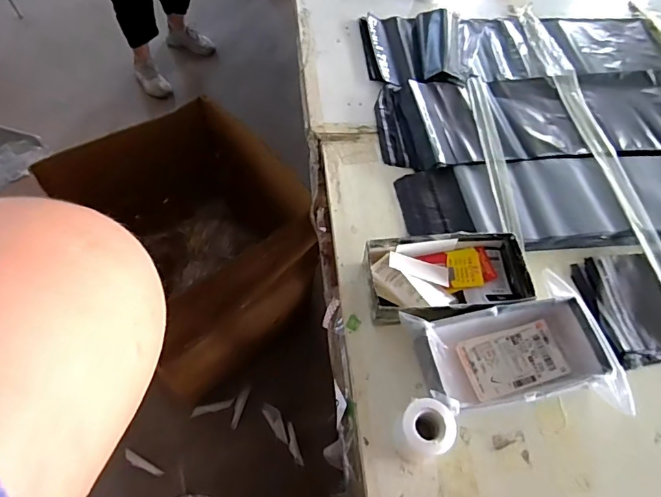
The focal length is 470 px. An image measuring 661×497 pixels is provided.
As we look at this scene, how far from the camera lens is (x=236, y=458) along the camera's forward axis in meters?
1.32

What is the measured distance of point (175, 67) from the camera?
199.6 cm

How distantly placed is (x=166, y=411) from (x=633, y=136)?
1316 mm

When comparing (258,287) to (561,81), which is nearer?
(561,81)

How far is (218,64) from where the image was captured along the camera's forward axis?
1.90 meters

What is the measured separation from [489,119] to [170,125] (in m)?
0.82

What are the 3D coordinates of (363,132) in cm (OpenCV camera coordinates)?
(5.7, -20.3, 81.9)

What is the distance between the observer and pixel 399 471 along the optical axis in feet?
1.79

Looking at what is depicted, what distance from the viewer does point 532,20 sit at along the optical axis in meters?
0.96

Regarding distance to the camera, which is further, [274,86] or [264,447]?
[274,86]

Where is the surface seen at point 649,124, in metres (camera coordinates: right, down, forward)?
(0.564, -0.219, 0.824)

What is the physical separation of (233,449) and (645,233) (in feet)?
3.76

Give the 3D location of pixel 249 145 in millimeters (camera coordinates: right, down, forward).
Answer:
(-211, -268, 1211)

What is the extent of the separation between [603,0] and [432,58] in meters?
0.48

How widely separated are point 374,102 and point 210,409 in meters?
1.00

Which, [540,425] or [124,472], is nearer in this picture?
[540,425]

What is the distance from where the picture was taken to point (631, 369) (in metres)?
0.62

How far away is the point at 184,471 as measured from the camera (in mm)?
1286

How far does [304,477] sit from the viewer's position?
1290mm

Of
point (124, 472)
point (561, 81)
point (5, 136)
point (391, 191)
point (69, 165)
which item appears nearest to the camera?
point (391, 191)

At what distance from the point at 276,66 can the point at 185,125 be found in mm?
831

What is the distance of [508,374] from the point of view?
60.8 cm

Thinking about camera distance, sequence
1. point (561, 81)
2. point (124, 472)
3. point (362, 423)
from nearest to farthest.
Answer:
point (362, 423), point (561, 81), point (124, 472)
